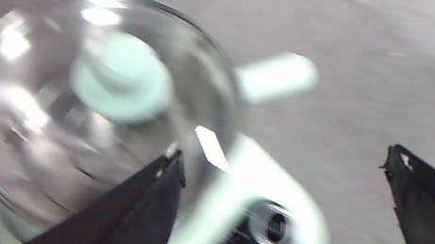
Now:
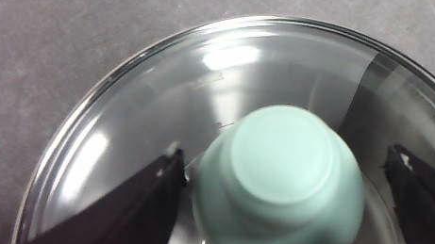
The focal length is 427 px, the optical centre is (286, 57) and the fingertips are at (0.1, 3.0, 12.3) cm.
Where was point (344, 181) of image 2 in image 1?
[157, 76]
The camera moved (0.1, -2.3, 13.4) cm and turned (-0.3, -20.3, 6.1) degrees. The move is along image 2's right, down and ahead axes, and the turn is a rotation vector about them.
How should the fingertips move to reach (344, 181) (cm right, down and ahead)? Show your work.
Same point in image 1: (157, 76)
Lens distortion: small
Without the rotation = (157, 76) rotated by (0.3, 20.3, -6.1) degrees = (314, 78)
Shift in y = 78 − 181 = -103 px
Pixels from centre = 78 − 57 = 21 px
Depth = (focal length × move down − pixels from centre × move ahead) / shift = (427 × (-2.3) − 21 × 13.4) / (-103) = (-982.1 − 281.4) / (-103) = -1263.5 / (-103) = 12.3 cm
Right of the camera = (x − centre x) × depth / focal length = (344 − 286) × 12.3 / 427 = 1.7 cm
Down from the camera = (y − centre y) × depth / focal length = (181 − 57) × 12.3 / 427 = 3.6 cm
Offset = (right, down, depth) − fingertips = (1.7, 3.6, 12.3) − (0.1, 3.0, 12.3) = (1.6, 0.6, 0.0) cm
Would the fingertips close on that exact spot? yes
